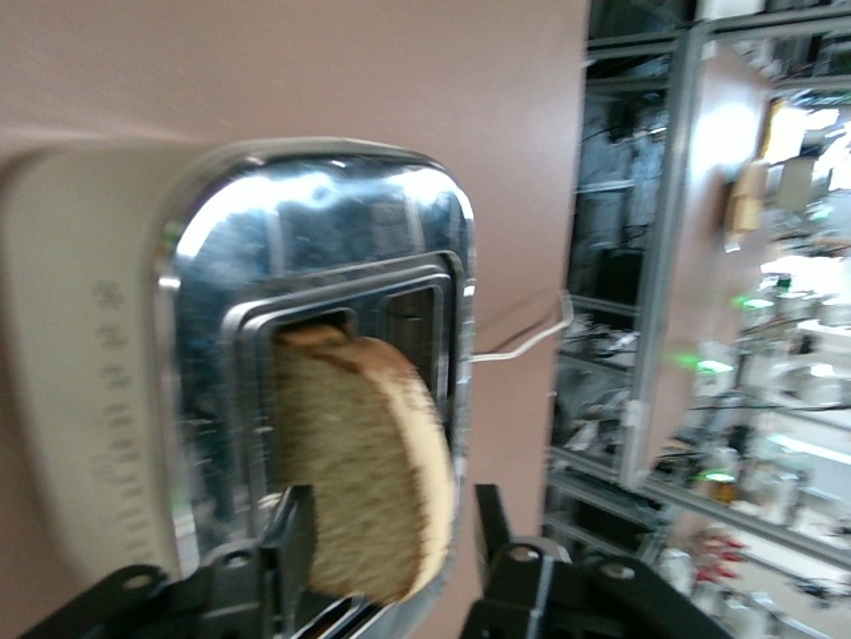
The end effector reaches the toaster near 318,252 with its fingertips after moving 2 centimetres left, 8 centimetres up and 1 centimetre forward.
To bring the tool in line with the bread near 358,479, nudge it left.
Depth-wise, along the approach, the bread near 358,479 lies in front of the fingers by 1 centimetre.
